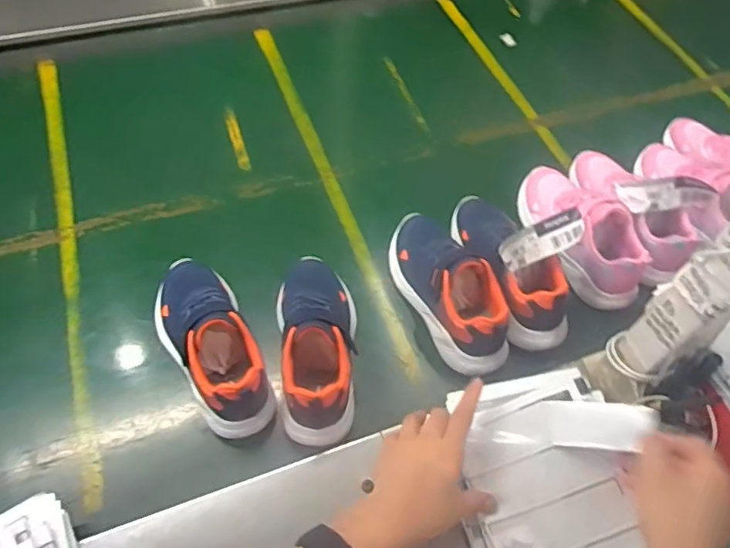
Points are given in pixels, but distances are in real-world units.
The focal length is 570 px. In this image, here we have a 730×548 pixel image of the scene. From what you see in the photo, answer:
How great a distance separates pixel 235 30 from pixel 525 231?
0.620 meters

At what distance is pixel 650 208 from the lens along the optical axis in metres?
0.692

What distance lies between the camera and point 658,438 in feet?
1.552

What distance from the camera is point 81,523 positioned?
1.761 ft

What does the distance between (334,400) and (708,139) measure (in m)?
0.665

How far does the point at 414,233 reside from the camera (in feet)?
2.316

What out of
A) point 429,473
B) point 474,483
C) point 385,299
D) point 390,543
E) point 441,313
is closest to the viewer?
point 390,543

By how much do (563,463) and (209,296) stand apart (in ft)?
1.280

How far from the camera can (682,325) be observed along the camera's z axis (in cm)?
48.1

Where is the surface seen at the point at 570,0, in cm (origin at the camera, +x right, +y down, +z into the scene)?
(49.2, -65.5, 135.6)

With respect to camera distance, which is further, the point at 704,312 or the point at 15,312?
the point at 15,312

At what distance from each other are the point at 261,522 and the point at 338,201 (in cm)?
42.0

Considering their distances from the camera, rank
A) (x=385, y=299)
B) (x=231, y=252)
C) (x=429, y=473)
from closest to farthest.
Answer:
(x=429, y=473)
(x=385, y=299)
(x=231, y=252)

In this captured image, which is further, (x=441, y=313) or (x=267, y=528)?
(x=441, y=313)

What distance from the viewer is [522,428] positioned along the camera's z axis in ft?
1.804

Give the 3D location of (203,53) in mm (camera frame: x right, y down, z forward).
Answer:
(-263, -358, 921)

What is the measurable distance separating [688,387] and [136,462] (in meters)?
0.535

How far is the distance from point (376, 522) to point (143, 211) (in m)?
0.510

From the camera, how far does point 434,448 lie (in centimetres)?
50.6

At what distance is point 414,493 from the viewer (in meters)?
0.472

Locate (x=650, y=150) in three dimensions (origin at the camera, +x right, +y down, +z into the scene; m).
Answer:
(0.412, -0.178, 0.816)

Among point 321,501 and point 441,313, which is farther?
point 441,313

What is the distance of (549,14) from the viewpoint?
1353 millimetres
